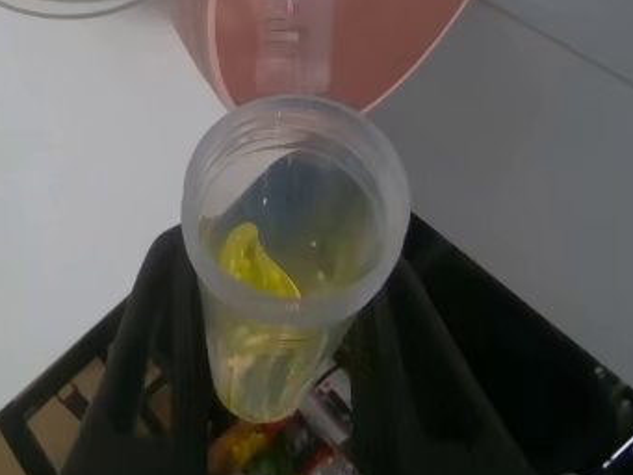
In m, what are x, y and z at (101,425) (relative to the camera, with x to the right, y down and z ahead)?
(-0.030, 0.026, 0.078)

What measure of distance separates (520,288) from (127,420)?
639mm

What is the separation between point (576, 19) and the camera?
384 millimetres

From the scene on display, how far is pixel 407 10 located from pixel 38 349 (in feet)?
0.886

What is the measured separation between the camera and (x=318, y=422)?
0.902m

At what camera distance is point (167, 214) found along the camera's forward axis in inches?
13.70

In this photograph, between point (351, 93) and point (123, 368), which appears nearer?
point (123, 368)

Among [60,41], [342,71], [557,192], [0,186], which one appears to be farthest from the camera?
[557,192]

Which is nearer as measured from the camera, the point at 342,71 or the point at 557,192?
the point at 342,71

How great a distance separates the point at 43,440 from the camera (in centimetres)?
91.5

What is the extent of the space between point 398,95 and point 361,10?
0.340m

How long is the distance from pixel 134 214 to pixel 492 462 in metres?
0.279

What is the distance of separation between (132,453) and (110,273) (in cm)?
28.6

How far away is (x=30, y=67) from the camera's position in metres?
0.222

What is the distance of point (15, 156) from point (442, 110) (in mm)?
413

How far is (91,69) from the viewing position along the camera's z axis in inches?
9.63

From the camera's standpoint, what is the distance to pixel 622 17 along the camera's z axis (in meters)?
0.359

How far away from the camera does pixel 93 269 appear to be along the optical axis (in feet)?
1.080

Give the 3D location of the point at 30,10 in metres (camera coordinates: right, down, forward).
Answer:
(-0.099, -0.079, 0.200)

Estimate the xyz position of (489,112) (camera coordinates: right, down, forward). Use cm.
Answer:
(13.5, -10.0, 51.8)

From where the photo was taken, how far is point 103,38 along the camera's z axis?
239 millimetres

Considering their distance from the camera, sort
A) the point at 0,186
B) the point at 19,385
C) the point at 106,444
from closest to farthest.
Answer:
the point at 106,444
the point at 0,186
the point at 19,385

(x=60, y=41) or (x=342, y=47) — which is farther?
(x=342, y=47)
